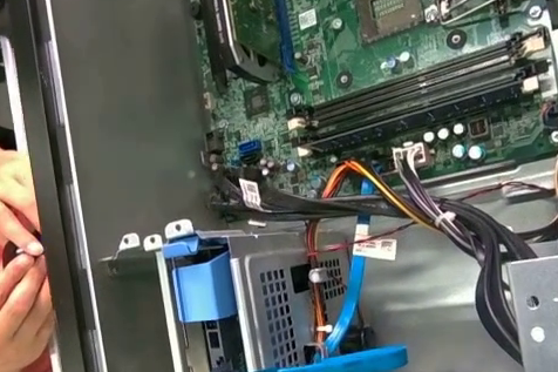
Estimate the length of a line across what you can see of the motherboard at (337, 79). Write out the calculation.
Physical size ~ 25.4 cm
Edge pixels: (203, 79), (555, 79)
Size in the image = 555 - 203 = 352 px
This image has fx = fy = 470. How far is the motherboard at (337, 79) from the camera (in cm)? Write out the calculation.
Depth = focal length * physical size / size in the image = 470 * 25.4 / 352 = 33.9 cm
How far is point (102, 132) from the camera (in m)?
0.27
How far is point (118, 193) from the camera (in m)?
0.27
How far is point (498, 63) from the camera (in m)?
0.27
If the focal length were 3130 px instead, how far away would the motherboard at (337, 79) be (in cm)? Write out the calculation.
Depth = focal length * physical size / size in the image = 3130 * 25.4 / 352 = 225.9 cm
